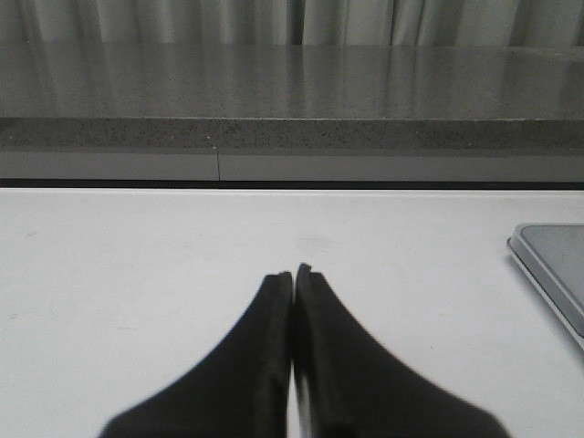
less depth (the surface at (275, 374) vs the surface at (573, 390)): the surface at (275, 374)
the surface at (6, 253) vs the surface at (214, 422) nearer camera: the surface at (214, 422)
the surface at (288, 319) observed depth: 10.3 cm
